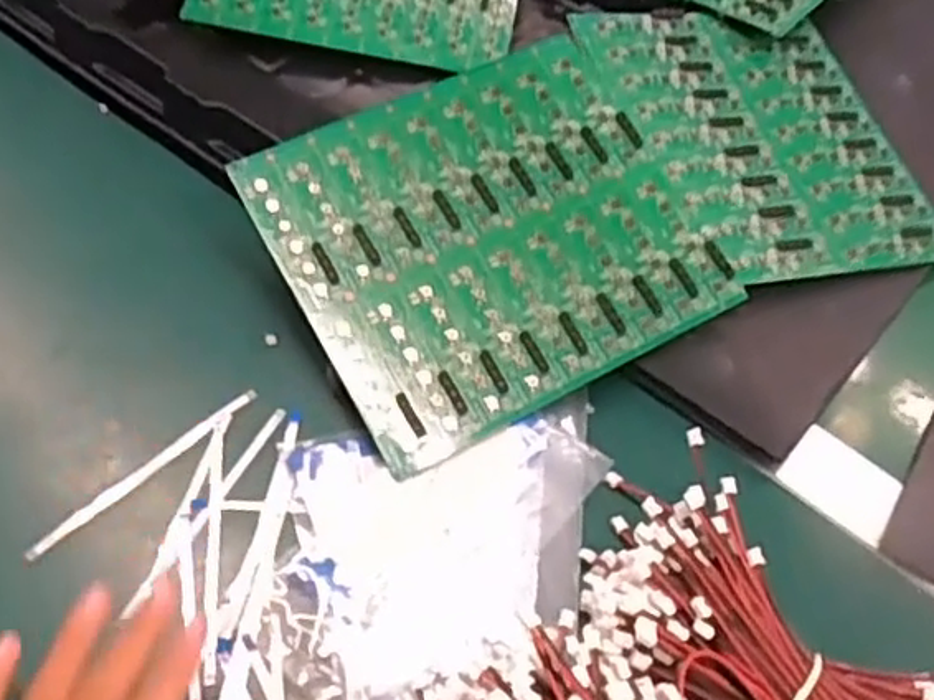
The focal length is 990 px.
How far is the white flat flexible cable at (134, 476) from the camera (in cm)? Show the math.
Edge pixels: (24, 558), (255, 393)
Actual span ~ 12.8 cm
Apparent span = sqrt((255 - 24)**2 + (558 - 393)**2) = 284 px
Distance from the camera = focal length * actual span / apparent span = 990 * 12.8 / 284 = 44.6 cm
